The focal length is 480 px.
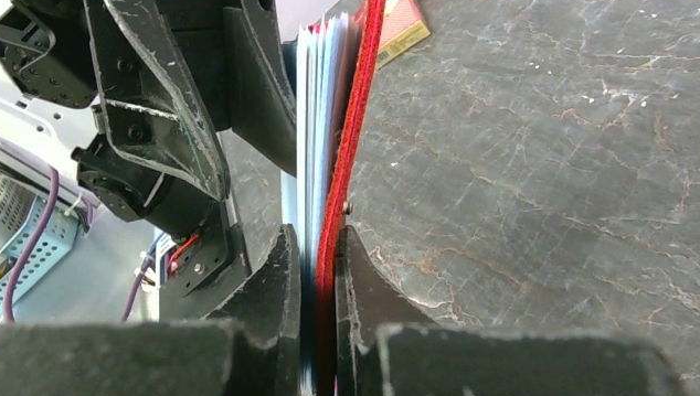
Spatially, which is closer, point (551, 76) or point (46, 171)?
point (551, 76)

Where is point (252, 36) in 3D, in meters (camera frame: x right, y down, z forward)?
(-0.040, -0.066, 0.192)

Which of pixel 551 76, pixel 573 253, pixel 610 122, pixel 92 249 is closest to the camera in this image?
pixel 573 253

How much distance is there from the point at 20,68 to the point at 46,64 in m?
0.03

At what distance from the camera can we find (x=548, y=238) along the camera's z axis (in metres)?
0.28

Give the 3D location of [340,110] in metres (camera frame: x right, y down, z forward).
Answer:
(-0.002, -0.019, 0.103)

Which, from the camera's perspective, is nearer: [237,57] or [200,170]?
[200,170]

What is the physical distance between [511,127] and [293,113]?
0.703ft

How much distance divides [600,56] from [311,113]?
0.30 meters

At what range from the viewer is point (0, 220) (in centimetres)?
69.7

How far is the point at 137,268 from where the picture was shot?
21.97 inches

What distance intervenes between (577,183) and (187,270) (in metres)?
0.37

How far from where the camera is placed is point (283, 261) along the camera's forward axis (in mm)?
109

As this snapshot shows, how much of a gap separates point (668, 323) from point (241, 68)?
8.75 inches

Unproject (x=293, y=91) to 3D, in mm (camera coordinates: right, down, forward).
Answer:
(-23, -43, 190)

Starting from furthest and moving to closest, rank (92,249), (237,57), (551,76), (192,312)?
1. (92,249)
2. (192,312)
3. (551,76)
4. (237,57)

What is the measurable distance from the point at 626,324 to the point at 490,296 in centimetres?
7.0

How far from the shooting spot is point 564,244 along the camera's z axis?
272 mm

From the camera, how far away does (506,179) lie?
321 millimetres

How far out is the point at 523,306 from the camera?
10.49 inches

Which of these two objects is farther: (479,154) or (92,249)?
(92,249)

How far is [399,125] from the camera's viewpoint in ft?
1.39

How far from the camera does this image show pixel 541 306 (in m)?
0.26
